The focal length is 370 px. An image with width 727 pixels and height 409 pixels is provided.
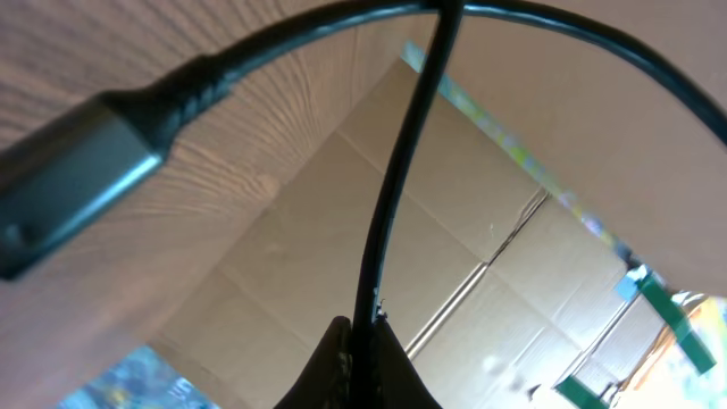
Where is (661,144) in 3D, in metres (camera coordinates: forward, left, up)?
(0.479, -0.390, 0.079)

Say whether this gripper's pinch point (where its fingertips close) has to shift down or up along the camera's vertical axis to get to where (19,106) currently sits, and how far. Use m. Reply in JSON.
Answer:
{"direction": "up", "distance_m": 0.072}

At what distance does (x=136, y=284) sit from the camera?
0.41 metres

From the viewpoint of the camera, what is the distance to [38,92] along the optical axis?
14.4cm

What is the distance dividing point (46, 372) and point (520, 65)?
2.295 feet

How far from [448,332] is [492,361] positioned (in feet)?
0.39

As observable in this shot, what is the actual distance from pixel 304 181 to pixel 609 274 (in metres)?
0.70

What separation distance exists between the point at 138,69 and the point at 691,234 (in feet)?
2.50

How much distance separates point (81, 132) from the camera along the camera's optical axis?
60 mm

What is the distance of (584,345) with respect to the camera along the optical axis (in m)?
0.81

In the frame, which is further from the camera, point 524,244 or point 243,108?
point 524,244

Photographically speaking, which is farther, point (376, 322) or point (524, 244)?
point (524, 244)

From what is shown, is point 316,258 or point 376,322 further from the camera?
point 316,258

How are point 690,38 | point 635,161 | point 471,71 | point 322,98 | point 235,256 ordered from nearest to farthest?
point 690,38, point 322,98, point 635,161, point 471,71, point 235,256

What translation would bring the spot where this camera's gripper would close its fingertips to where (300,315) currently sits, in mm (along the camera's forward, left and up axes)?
(671, 132, -195)

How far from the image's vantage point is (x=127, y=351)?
2.049 ft

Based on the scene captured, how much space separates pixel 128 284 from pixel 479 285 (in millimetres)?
653

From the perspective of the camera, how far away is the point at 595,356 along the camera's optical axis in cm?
81.4

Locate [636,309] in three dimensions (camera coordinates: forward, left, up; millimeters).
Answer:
(819, -610, -234)

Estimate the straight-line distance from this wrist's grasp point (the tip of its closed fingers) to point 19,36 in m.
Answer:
0.15

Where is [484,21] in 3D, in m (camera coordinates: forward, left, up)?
(0.536, -0.175, 0.269)

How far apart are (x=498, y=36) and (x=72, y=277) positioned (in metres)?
0.58

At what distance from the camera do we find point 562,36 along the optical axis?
0.46 metres

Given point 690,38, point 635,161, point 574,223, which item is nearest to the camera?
point 690,38

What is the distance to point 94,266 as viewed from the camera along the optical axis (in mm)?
293

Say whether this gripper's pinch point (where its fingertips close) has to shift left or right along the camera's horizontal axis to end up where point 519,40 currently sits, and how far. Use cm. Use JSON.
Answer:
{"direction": "right", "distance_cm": 21.8}

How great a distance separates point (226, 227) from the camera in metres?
0.59
